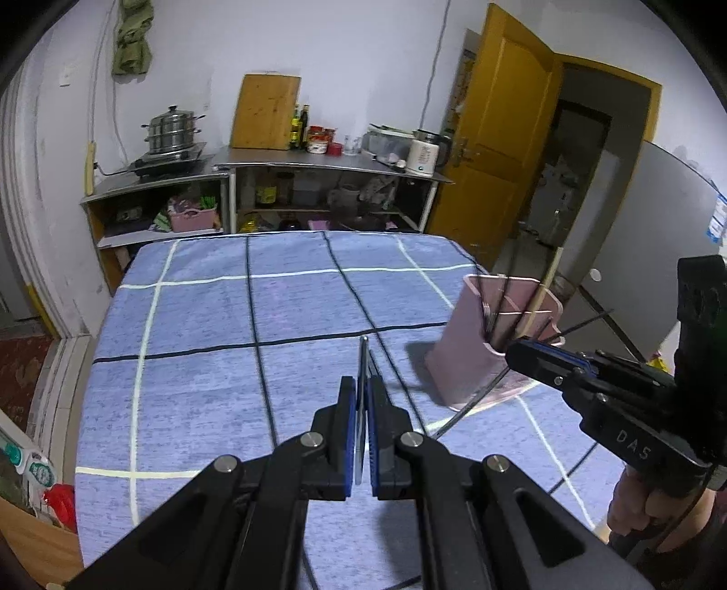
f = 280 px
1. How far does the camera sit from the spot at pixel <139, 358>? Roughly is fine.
approximately 27 centimeters
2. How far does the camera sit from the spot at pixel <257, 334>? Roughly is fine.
approximately 35 centimeters
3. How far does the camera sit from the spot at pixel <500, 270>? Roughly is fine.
approximately 227 centimeters
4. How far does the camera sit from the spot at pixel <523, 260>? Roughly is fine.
approximately 264 centimeters
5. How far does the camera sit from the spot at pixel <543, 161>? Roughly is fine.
approximately 253 centimeters
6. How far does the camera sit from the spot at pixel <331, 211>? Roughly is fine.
approximately 150 centimeters
